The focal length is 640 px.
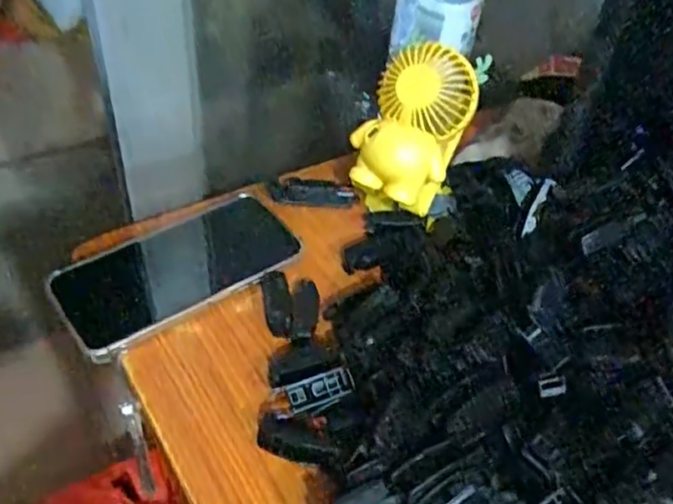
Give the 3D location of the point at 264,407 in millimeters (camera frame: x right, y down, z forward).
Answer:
(-44, 94, 390)

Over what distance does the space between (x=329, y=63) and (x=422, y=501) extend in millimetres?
460

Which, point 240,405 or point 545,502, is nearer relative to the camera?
point 545,502

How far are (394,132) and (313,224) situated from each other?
0.372ft

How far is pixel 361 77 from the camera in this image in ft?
2.333

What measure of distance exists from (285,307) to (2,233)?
3.666ft

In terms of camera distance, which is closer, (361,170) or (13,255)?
(361,170)

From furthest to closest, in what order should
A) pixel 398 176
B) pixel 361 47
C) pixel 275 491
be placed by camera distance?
pixel 361 47 > pixel 398 176 > pixel 275 491

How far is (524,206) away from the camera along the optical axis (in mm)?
458

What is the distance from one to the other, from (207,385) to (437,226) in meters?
0.216

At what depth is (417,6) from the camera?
1.665ft

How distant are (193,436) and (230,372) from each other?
1.80 inches

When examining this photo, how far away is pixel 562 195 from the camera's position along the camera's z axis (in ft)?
1.479

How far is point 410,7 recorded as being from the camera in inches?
19.99

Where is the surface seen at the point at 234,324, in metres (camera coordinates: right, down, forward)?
(-0.069, 0.048, 0.431)

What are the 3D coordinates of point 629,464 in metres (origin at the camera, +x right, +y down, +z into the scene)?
(0.142, 0.103, 0.313)

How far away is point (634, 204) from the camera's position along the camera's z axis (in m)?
0.428

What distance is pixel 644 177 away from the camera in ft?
1.447

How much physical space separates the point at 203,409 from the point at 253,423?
3.2 cm

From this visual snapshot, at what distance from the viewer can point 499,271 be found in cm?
42.9

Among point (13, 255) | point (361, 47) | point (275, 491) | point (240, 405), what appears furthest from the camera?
point (13, 255)

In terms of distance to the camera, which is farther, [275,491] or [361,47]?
[361,47]

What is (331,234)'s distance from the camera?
507 mm
